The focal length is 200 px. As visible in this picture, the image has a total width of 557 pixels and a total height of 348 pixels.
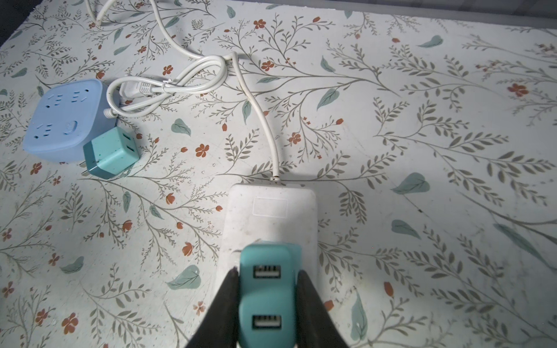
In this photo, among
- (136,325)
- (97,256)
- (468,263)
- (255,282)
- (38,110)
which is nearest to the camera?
(255,282)

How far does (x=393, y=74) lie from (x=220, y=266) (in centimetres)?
25.6

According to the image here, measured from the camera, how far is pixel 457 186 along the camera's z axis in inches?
6.81

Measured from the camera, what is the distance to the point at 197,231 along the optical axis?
0.648 ft

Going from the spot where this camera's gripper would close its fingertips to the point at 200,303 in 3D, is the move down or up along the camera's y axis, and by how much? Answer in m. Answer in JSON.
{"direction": "down", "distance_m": 0.063}

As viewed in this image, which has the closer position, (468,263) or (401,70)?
(468,263)

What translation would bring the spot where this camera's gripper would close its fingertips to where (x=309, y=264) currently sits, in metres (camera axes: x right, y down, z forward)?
(0.032, 0.016, 0.050)

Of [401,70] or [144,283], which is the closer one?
[144,283]

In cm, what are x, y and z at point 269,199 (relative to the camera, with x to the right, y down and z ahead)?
(0.1, 2.4, 16.5)

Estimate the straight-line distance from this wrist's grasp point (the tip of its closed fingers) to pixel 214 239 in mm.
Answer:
112

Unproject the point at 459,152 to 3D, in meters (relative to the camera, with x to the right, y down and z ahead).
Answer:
(0.178, -0.015, 0.181)

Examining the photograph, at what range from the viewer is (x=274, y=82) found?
243mm

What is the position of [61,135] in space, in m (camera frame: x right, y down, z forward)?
(-0.242, -0.037, 0.229)

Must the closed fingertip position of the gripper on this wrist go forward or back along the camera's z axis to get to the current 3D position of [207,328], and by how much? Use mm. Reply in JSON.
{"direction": "back", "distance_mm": 34}

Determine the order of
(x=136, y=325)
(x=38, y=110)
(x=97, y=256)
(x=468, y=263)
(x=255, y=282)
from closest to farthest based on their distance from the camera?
(x=255, y=282), (x=468, y=263), (x=136, y=325), (x=97, y=256), (x=38, y=110)

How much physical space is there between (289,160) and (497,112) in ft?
0.67

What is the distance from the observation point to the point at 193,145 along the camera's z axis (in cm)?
23.2

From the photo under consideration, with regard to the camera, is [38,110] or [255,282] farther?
[38,110]

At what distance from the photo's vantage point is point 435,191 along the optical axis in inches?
6.86

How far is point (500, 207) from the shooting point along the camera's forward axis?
0.533ft

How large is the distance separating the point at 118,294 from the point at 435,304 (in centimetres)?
27.6

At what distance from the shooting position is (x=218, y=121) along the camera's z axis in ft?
0.78

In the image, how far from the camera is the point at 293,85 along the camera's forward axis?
23.7 cm

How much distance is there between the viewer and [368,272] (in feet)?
0.53

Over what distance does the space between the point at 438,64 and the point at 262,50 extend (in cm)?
20.6

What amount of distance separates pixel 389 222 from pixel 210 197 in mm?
173
